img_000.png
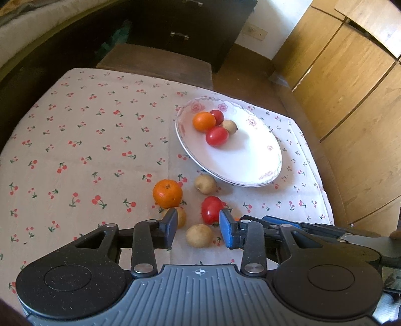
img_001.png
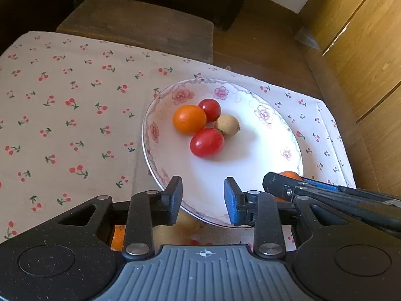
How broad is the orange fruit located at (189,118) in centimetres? approximately 3.7cm
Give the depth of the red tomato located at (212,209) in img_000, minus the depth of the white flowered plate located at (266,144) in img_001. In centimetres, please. -6.8cm
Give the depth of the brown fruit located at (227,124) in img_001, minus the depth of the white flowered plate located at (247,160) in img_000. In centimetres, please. -5.2cm
